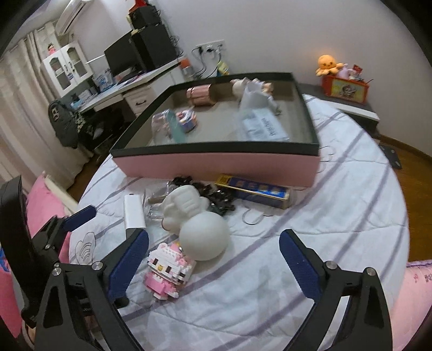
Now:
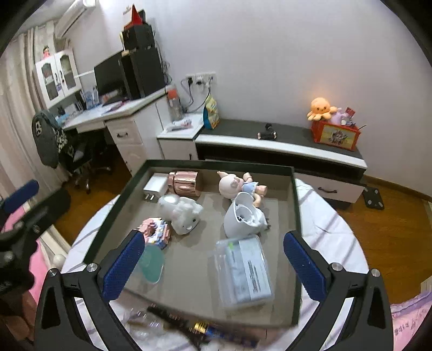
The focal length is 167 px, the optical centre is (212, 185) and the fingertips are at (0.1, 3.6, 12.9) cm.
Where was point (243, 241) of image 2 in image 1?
[256, 109]
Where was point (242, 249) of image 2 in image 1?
[255, 112]
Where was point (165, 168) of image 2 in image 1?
[184, 91]
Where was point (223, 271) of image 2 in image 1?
[240, 126]
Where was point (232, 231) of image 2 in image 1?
[245, 104]
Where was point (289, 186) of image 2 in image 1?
[293, 91]
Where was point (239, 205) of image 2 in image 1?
[250, 92]
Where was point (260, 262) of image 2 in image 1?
[274, 120]
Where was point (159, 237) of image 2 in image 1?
[188, 117]
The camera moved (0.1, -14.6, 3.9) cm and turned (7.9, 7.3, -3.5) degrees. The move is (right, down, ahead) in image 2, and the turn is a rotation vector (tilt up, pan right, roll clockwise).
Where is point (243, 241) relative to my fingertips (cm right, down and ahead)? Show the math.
In image 1: (256, 109)
Lens distortion: too large to triangulate
Depth by eye ≈ 19.9 cm
Right of the camera ≈ 3.9 cm
Down from the camera ≈ 7.1 cm
Offset = (right, down, depth) - fingertips = (3.9, 7.1, 19.9) - (0.1, 3.6, 12.9) = (3.8, 3.5, 7.0) cm
Would closing now pinch that exact spot? no
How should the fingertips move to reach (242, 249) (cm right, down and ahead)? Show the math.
In image 1: (255, 112)
Lens distortion: too large to triangulate
Depth by eye ≈ 19.2 cm
Right of the camera ≈ 3.6 cm
Down from the camera ≈ 7.9 cm
Offset = (right, down, depth) - fingertips = (3.6, 7.9, 19.2) - (0.1, 3.6, 12.9) = (3.5, 4.3, 6.3) cm
Would closing now pinch that exact spot? no
